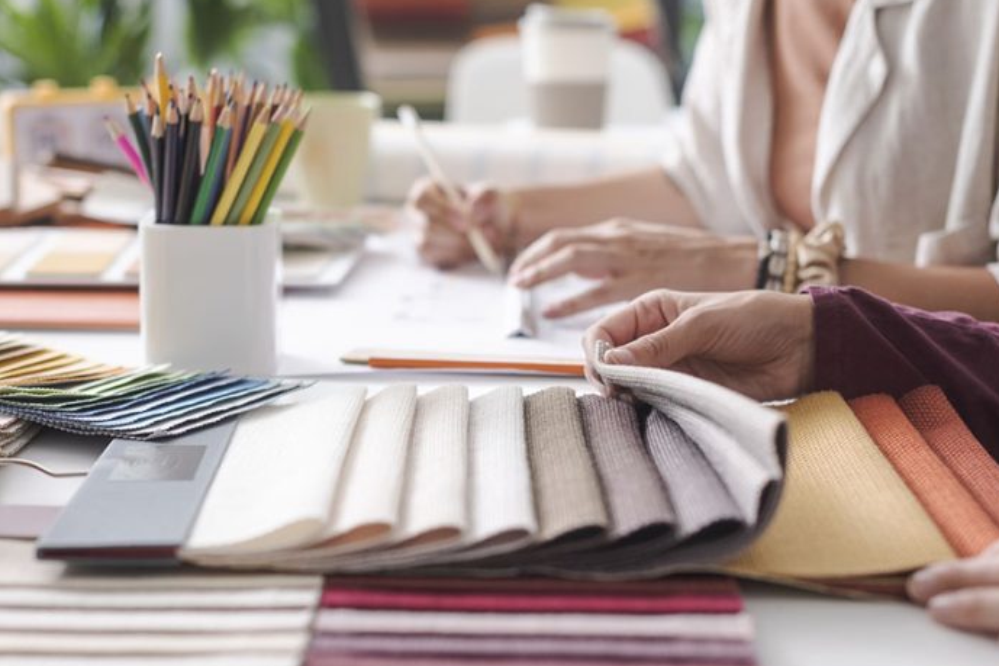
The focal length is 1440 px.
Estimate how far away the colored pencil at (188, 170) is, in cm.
89.7
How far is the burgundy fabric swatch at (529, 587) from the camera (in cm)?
58.5
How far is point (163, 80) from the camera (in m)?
0.87
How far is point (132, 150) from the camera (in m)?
0.94
